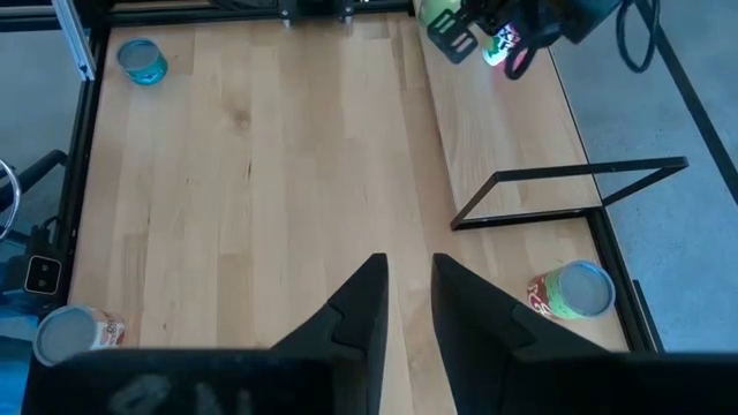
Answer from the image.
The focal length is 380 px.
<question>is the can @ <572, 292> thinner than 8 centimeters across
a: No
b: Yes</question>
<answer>b: Yes</answer>
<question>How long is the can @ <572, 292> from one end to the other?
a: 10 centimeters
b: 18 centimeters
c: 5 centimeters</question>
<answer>a: 10 centimeters</answer>
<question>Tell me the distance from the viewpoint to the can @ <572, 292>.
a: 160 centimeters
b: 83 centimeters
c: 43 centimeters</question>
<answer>c: 43 centimeters</answer>
